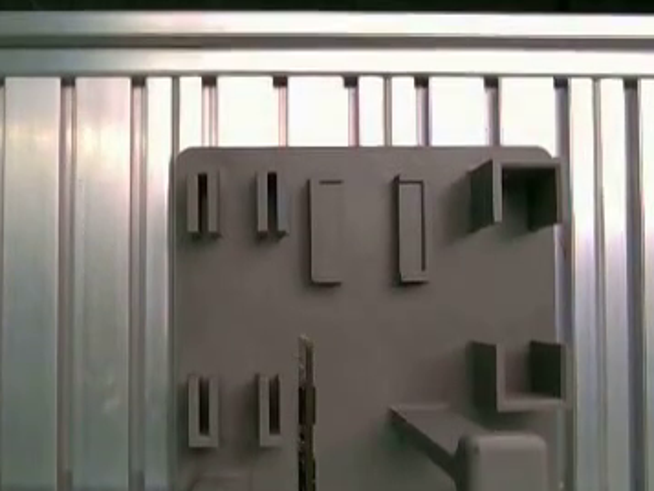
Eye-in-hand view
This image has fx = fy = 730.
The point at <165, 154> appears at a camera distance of 39.9 cm.
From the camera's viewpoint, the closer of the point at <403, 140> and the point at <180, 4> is the point at <403, 140>.
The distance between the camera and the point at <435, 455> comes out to 30.7 cm.
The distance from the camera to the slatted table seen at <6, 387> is 37.9 cm.
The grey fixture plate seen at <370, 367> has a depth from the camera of 39.5 cm.
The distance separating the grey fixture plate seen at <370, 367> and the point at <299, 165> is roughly 11.6 cm.
